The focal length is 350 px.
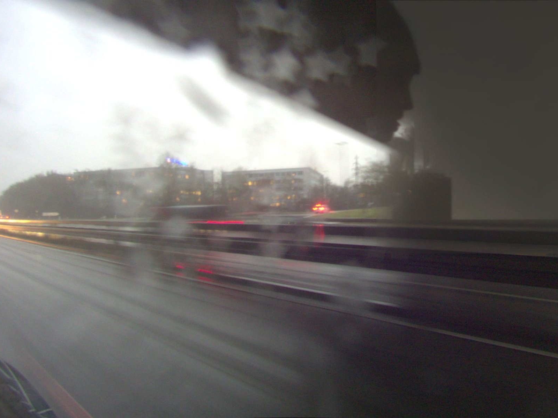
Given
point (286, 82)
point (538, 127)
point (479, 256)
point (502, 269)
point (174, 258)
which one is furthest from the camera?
point (538, 127)

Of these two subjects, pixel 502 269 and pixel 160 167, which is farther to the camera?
pixel 160 167

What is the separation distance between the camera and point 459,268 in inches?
198

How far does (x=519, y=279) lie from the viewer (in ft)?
15.0

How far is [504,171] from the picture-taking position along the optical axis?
30.2m

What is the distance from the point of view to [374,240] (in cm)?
647

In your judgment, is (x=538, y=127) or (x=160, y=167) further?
(x=160, y=167)

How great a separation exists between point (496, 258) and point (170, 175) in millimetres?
70787

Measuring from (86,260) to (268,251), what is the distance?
7.61 m

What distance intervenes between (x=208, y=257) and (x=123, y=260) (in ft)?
9.23

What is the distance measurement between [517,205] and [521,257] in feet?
90.4

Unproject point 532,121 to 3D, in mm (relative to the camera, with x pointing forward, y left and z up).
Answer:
(13228, -9909, 3331)

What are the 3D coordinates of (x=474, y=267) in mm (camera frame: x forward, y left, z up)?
(4974, -2845, -833)

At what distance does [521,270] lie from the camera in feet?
15.1

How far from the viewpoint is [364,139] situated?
21.8 metres

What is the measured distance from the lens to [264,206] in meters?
75.6

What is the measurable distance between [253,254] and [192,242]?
2.58m

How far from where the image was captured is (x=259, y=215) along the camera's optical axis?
46.2 ft

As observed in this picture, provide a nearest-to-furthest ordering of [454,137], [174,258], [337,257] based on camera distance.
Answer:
[337,257] < [174,258] < [454,137]

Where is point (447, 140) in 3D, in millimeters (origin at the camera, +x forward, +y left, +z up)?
(21661, -10701, 4200)

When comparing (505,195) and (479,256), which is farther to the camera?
(505,195)

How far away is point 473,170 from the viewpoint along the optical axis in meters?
31.8

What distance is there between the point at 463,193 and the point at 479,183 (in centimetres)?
163
